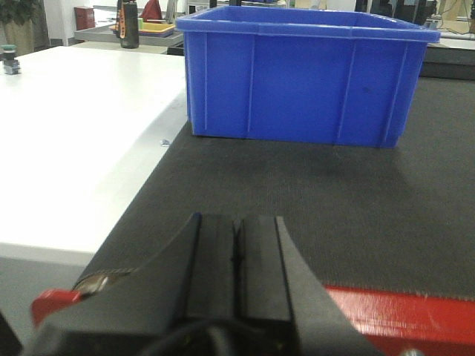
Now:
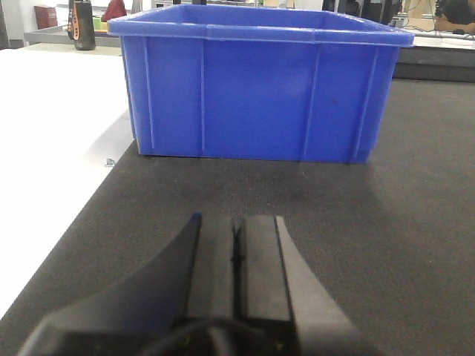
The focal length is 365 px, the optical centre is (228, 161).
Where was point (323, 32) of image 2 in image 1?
[359, 29]
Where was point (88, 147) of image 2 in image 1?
[146, 130]
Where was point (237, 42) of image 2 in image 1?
[283, 38]
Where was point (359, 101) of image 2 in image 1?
[390, 91]
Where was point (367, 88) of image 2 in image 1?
[397, 80]
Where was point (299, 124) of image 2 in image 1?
[334, 111]
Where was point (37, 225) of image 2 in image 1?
[116, 186]
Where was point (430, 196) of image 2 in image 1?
[451, 176]
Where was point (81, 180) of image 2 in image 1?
[145, 155]
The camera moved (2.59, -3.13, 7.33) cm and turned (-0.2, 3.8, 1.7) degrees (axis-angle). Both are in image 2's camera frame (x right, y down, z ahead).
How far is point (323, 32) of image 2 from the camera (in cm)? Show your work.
Match in image 1: (359, 29)
Lens distortion: small
With the camera's turn undone = (359, 29) rotated by (0.2, -3.8, -1.7) degrees = (329, 27)
Shift in x = 329 - 323 = 6 px, too small to triangulate
Estimated depth ≈ 40.9 cm
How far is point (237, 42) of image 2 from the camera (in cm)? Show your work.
Match in image 1: (283, 38)
Lens distortion: small
With the camera's turn undone = (283, 38) rotated by (0.2, -3.8, -1.7) degrees = (255, 36)
Shift in x = 255 - 237 = 18 px
Pixels from centre = 255 - 228 = 27 px
Depth = (focal length × move right - pixels from centre × move ahead) / shift = (365 × 2.59 - 27 × 7.33) / 18 = (945.35 - 197.91) / 18 = 747.44 / 18 = 41.5 cm
